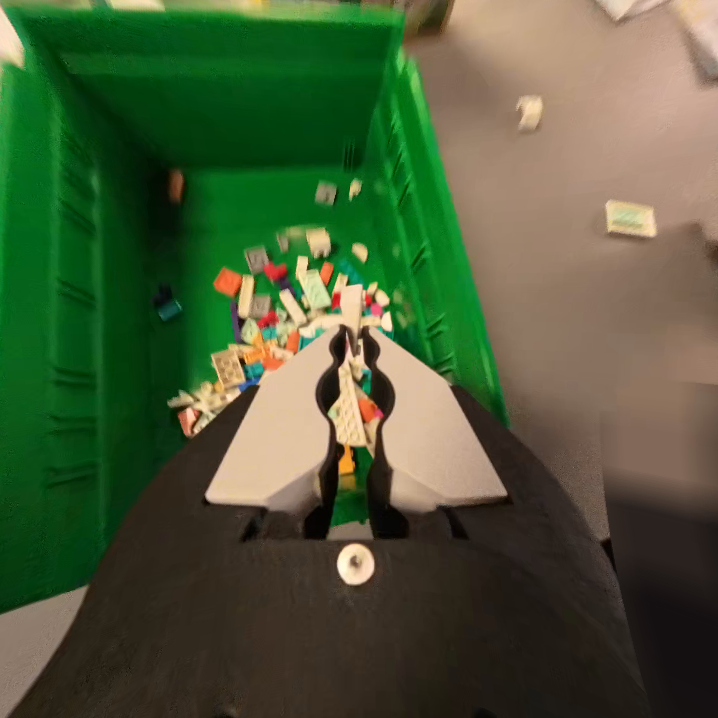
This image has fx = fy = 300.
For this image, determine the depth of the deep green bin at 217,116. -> 22 centimeters.
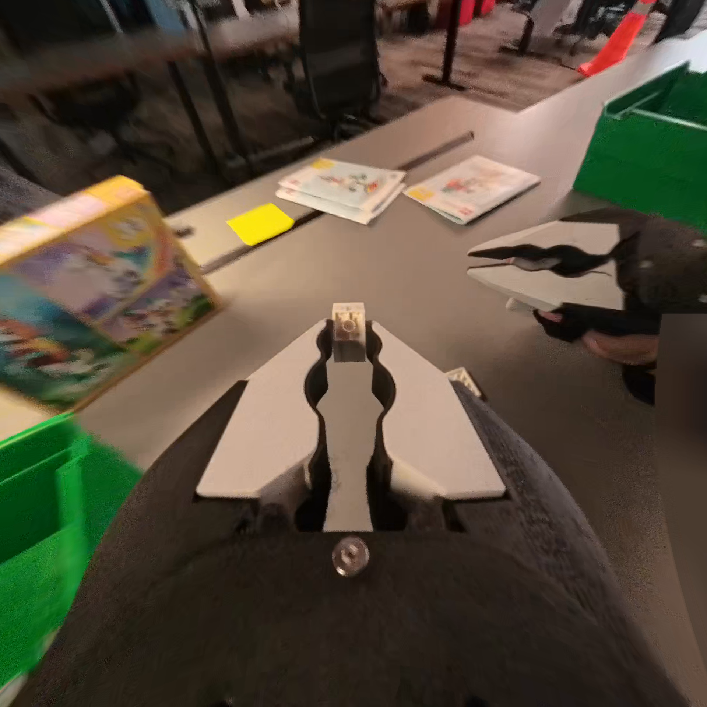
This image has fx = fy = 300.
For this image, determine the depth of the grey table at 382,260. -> 39 centimeters.
